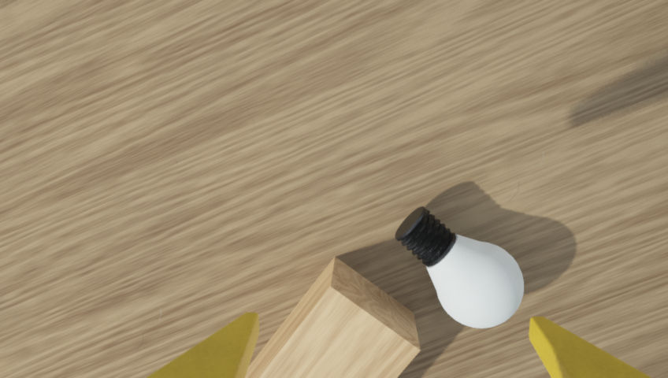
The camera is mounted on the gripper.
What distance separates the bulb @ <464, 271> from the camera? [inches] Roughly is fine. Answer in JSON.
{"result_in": 9}
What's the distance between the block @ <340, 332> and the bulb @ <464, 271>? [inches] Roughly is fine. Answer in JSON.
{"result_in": 2}
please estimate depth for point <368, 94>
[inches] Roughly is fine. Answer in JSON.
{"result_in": 9}
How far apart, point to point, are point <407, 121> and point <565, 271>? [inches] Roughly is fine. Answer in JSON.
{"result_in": 4}
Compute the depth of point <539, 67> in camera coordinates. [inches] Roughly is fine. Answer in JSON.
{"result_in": 9}
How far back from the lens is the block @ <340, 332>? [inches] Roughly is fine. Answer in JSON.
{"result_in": 9}
